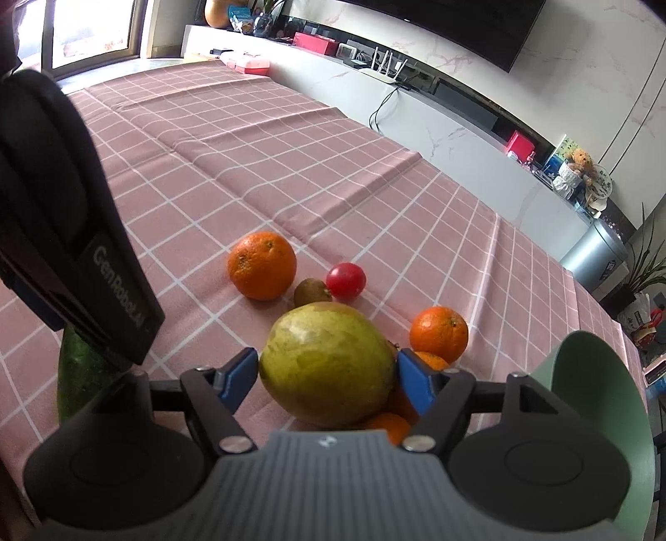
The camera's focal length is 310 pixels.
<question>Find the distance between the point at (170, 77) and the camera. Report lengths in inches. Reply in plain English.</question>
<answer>The camera is separated from the point at (170, 77) by 17.3 inches.</answer>
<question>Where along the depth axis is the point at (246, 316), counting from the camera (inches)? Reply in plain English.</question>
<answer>The point at (246, 316) is at a depth of 7.7 inches.</answer>
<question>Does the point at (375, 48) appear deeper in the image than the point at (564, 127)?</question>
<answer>Yes.</answer>
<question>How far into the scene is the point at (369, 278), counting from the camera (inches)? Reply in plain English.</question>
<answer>The point at (369, 278) has a depth from the camera of 9.8 inches.</answer>
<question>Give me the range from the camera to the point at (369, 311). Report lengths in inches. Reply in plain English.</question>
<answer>The distance between the lens and the point at (369, 311) is 9.1 inches.</answer>
